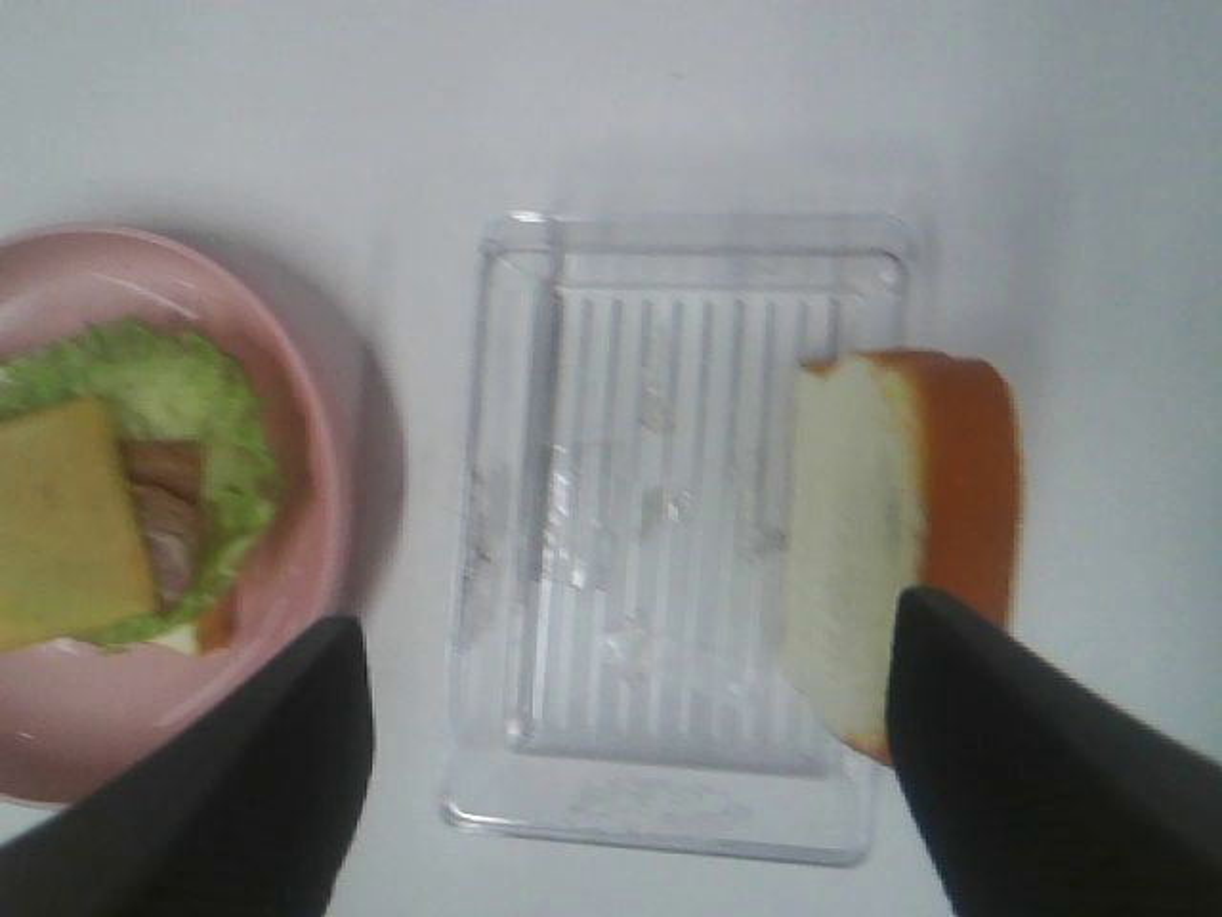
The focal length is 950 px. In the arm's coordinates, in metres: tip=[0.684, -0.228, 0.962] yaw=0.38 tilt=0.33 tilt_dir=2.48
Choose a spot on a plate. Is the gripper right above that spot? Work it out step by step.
Plate: pixel (86, 711)
Where the gripper would land: (702, 464)
Error right in the image ≈ -0.229 m
Error up in the image ≈ -0.096 m
Image right, in the arm's axes = (cos(yaw), sin(yaw)) = (cos(0.38), sin(0.38)) = (0.929, 0.371)
Image up, in the arm's axes = (-sin(yaw), cos(yaw)) = (-0.371, 0.929)
Move = error right · image right + error up · image up = -0.229 · (0.929, 0.371) + (-0.096) · (-0.371, 0.929) = (-0.177, -0.174) m
Goal = tip + move = (0.684, -0.228) + (-0.177, -0.174) = (0.507, -0.402) m
Length of the move = √((-0.177)² + (-0.174)²) = 0.248 m
Lined up (within 0.02 m)? 0.248 ≥ 0.02, so no
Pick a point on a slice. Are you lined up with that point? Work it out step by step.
Slice: pixel (73, 558)
Where the gripper would land: (702, 464)
Error right in the image ≈ -0.211 m
Error up in the image ≈ -0.031 m
Image right, in the arm's axes = (cos(yaw), sin(yaw)) = (cos(0.38), sin(0.38)) = (0.929, 0.371)
Image up, in the arm's axes = (-sin(yaw), cos(yaw)) = (-0.371, 0.929)
Move = error right · image right + error up · image up = -0.211 · (0.929, 0.371) + (-0.031) · (-0.371, 0.929) = (-0.185, -0.107) m
Goal = tip + move = (0.684, -0.228) + (-0.185, -0.107) = (0.499, -0.335) m
Length of the move = √((-0.185)² + (-0.107)²) = 0.214 m
Lined up (within 0.02 m)? 0.214 ≥ 0.02, so no
